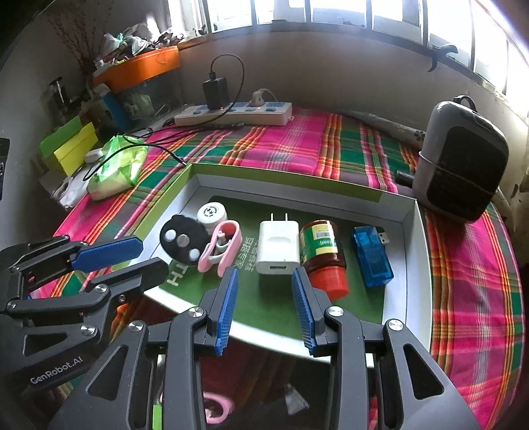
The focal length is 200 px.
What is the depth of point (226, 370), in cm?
11.3
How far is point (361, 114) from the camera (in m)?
0.337
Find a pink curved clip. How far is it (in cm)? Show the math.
Pixel: (226, 229)
Edge pixels: (209, 242), (235, 256)
Apparent size = √((235 - 209)² + (256 - 242)²) = 30 px
Real size ≈ 2.4 cm
Distance from the camera = focal length · real size / apparent size = 200 · 2.4 / 30 = 16.0 cm
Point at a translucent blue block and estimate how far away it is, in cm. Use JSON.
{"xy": [375, 269], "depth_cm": 13.6}
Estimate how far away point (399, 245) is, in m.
0.162
